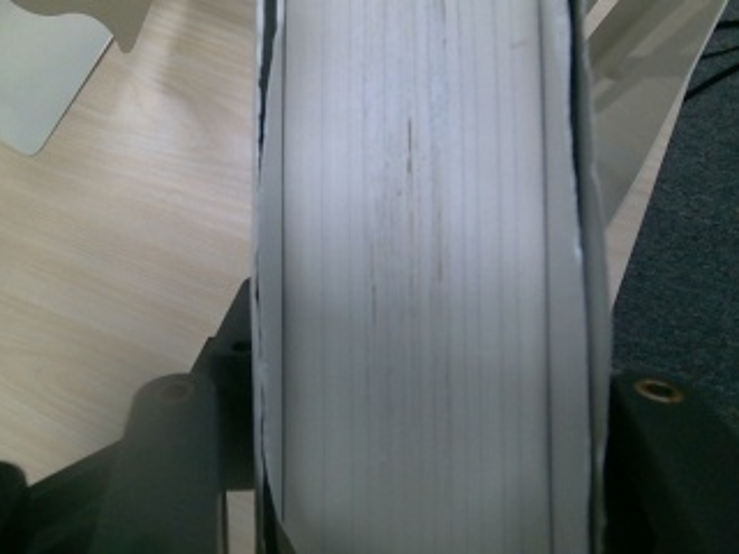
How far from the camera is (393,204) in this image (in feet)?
0.224

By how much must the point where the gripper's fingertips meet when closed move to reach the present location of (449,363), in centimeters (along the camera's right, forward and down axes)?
(0.9, -4.6, 0.5)

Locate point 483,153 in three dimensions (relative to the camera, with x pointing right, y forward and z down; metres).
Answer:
(0.015, 0.068, -0.017)

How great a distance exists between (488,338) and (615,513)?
0.099ft

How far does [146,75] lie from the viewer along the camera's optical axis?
0.298 meters

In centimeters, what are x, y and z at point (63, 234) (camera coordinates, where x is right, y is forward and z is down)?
(-18.4, 29.0, -2.6)

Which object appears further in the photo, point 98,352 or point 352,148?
point 98,352

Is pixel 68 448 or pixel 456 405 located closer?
pixel 456 405

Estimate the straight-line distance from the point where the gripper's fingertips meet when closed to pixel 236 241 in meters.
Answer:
0.197

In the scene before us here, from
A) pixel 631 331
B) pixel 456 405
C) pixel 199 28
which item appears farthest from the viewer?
pixel 631 331

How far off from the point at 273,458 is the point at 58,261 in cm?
28.3

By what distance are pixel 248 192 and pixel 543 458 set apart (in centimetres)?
25.6

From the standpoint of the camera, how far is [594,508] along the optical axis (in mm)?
66

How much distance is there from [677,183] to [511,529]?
3.472ft

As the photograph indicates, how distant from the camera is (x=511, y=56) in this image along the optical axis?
0.069m

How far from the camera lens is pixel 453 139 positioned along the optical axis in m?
0.069

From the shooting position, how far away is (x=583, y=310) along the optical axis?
6.7 centimetres

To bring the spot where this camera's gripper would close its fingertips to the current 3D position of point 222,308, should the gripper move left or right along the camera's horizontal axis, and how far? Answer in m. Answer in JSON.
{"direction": "left", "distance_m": 0.087}

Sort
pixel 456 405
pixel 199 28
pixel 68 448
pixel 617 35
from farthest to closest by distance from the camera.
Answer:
pixel 199 28, pixel 68 448, pixel 617 35, pixel 456 405

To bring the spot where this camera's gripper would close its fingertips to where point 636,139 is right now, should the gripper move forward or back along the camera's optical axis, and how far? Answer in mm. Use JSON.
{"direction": "forward", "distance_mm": 136}

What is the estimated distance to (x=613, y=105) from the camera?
25.3 centimetres

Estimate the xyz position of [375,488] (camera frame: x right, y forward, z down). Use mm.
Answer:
(1, 67, 28)

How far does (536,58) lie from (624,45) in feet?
0.630

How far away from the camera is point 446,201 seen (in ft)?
0.224

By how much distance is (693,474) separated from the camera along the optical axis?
0.060 metres

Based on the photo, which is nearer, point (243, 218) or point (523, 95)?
point (523, 95)
